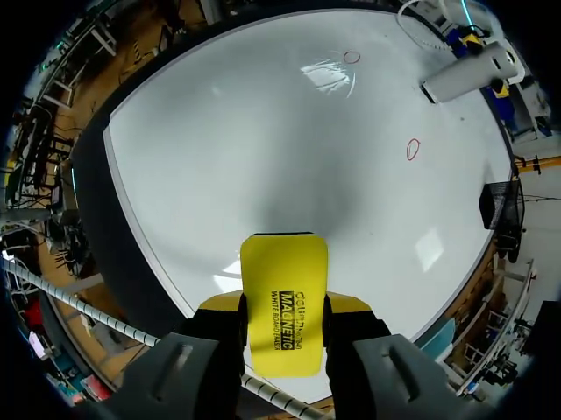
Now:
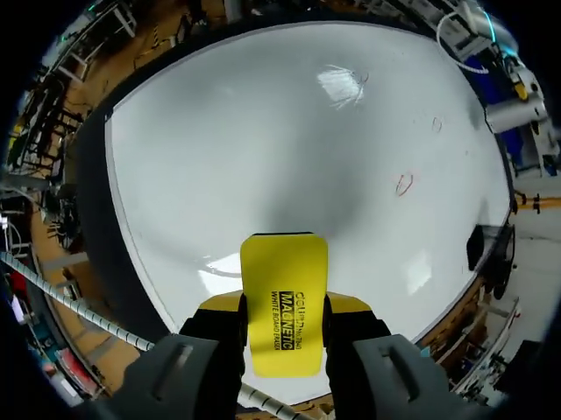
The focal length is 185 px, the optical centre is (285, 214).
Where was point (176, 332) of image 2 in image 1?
hidden
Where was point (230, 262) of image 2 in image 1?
hidden
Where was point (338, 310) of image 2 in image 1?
on the gripper
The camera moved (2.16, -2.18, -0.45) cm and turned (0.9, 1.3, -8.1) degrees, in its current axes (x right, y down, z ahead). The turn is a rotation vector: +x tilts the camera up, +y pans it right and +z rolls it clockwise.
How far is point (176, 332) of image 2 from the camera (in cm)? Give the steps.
Same point in image 1: hidden, so can't triangulate
Estimated depth ≈ 17.8 cm
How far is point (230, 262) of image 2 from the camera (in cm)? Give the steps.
Same point in image 1: hidden, so can't triangulate
Estimated depth ≈ 18.4 cm
